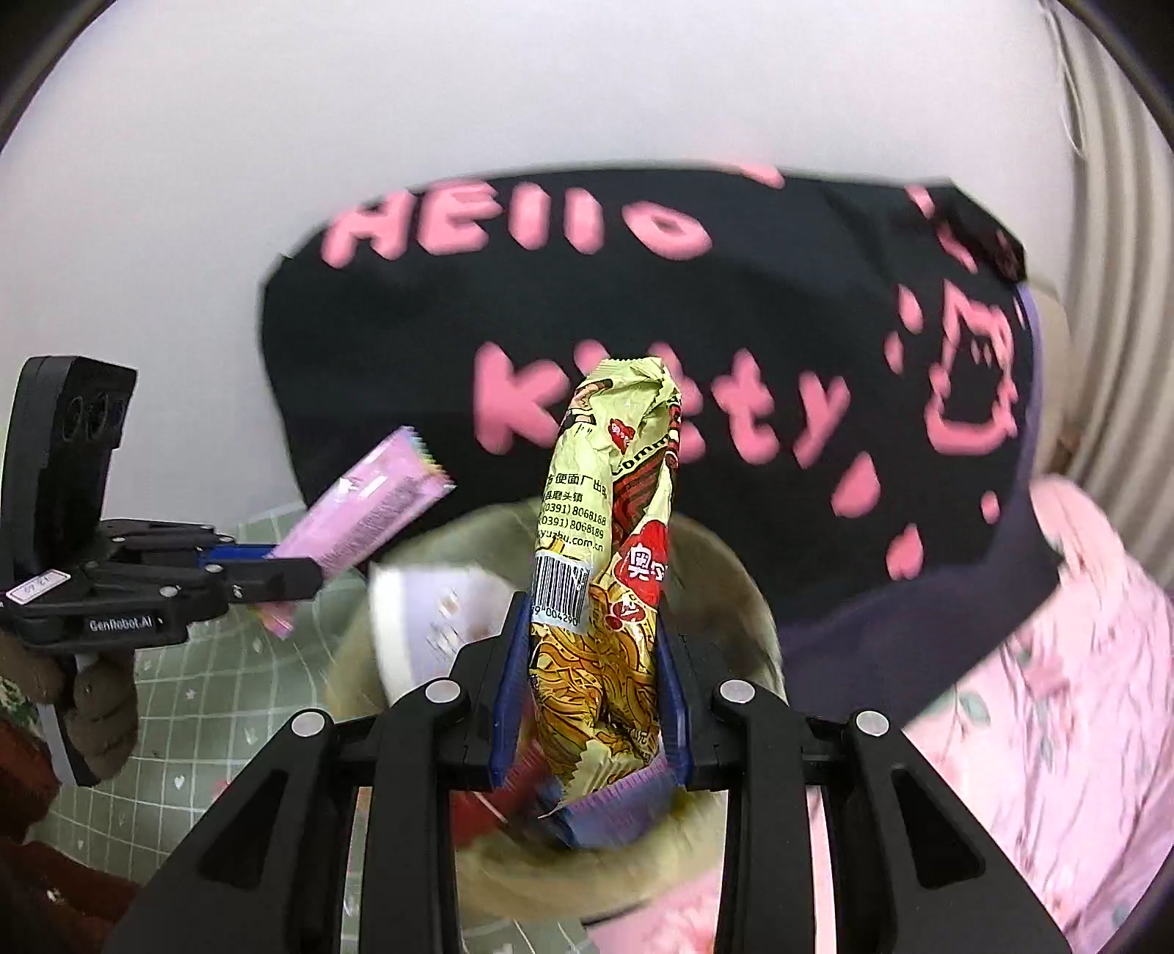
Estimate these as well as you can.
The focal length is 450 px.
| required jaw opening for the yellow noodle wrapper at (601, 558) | 3.2cm |
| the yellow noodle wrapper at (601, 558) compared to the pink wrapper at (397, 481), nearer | the yellow noodle wrapper |
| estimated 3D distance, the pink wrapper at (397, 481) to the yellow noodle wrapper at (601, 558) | 10.5cm |
